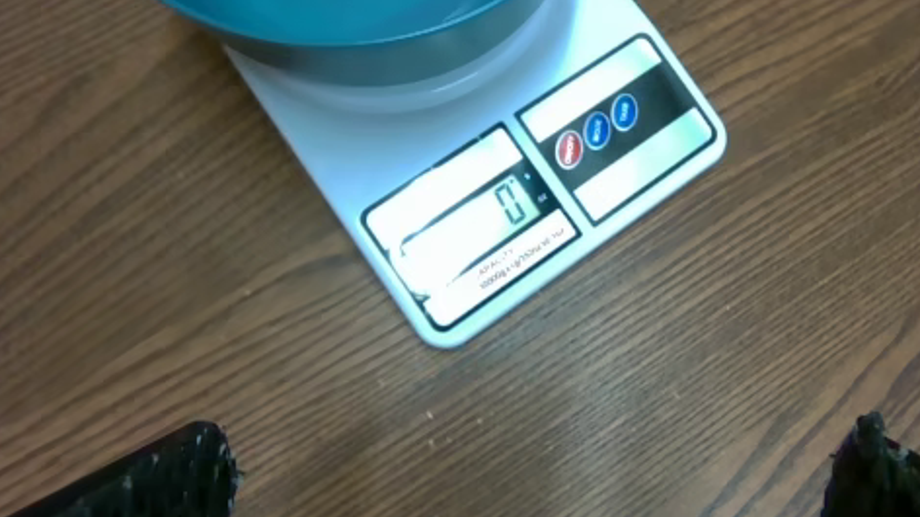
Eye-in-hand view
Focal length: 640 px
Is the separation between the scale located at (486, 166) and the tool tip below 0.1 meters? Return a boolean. false
